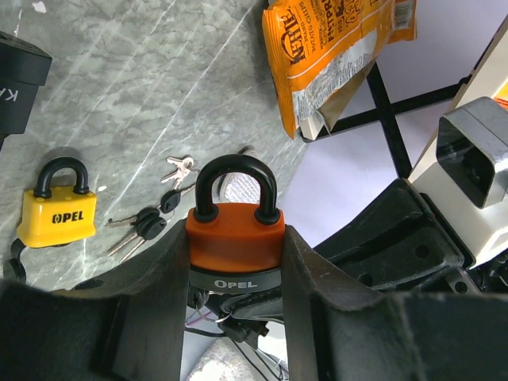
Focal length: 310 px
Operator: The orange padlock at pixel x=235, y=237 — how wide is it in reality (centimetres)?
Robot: 4.1
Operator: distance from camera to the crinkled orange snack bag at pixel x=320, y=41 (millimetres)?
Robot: 331
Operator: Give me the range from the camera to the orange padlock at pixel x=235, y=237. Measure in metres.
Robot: 0.127
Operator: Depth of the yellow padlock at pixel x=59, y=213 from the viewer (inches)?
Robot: 8.6
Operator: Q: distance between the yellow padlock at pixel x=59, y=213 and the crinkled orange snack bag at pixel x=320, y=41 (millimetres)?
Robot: 296
